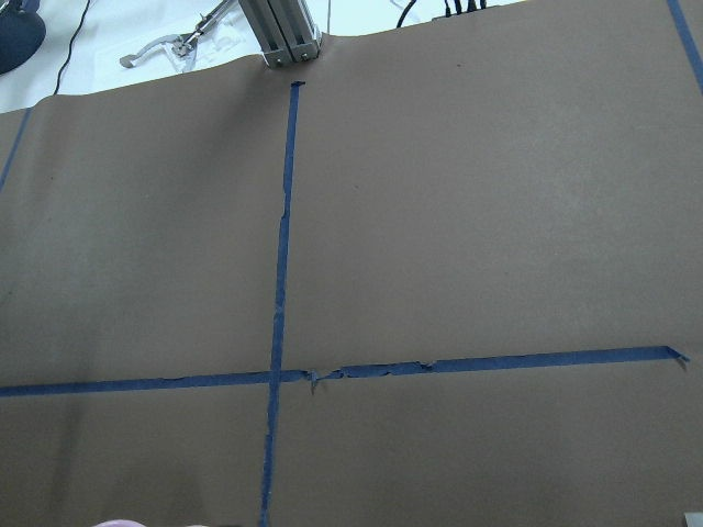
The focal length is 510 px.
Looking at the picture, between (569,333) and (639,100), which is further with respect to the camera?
(639,100)

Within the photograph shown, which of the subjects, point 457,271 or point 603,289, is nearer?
point 603,289

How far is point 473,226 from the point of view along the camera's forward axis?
1.490 ft

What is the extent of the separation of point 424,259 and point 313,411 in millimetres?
161

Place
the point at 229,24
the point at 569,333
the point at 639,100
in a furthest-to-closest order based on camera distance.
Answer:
the point at 229,24 → the point at 639,100 → the point at 569,333

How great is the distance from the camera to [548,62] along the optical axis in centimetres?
51.4

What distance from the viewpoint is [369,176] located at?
0.508 meters

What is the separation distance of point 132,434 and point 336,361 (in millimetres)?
195

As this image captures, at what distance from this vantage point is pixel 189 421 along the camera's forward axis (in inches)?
17.35

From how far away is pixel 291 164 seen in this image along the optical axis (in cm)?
54.1

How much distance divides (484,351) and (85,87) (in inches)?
32.25

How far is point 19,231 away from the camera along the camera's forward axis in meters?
0.604

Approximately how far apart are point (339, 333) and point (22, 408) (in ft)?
1.060

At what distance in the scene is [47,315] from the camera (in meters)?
0.535

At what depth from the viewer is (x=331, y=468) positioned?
39.4 centimetres

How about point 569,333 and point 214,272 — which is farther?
point 214,272

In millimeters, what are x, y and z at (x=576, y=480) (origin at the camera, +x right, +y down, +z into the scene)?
(153, 150, 348)

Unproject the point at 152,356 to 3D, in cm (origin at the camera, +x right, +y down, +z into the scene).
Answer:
(-19.0, 8.9, 48.0)

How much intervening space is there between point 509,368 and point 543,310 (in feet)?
0.181

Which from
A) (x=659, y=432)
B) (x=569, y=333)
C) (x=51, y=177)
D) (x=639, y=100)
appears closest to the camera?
(x=659, y=432)

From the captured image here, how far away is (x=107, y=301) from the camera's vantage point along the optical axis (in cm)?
52.3

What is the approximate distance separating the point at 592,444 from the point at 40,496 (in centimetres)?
46.0

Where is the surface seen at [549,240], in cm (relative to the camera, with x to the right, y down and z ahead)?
(16.7, -1.8, 43.0)
